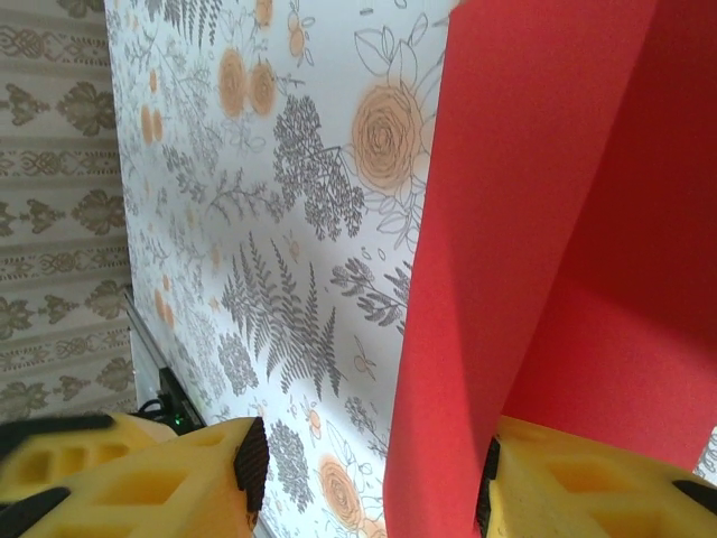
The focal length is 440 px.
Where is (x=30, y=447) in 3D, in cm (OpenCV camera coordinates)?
(-11.3, 6.1, 14.8)

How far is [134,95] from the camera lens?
0.46 meters

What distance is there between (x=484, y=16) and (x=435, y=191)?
0.170ft

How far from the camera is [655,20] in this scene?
94mm

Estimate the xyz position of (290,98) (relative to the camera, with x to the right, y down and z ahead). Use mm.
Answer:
(-36, -86, 220)

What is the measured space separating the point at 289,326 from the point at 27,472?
0.14m

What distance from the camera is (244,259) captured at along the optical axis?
297 mm

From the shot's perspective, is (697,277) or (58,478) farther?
(58,478)

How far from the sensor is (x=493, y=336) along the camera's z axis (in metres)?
0.13

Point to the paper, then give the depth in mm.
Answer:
(538, 168), 113 mm

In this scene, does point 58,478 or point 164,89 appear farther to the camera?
point 164,89

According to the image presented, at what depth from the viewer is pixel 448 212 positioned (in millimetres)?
137

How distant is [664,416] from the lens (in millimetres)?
103

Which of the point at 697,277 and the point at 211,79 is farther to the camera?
the point at 211,79

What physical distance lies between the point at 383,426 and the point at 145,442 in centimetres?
10.1

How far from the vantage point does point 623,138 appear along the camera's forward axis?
0.325 feet

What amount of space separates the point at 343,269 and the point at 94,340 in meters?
0.65

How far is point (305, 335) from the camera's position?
0.25 m
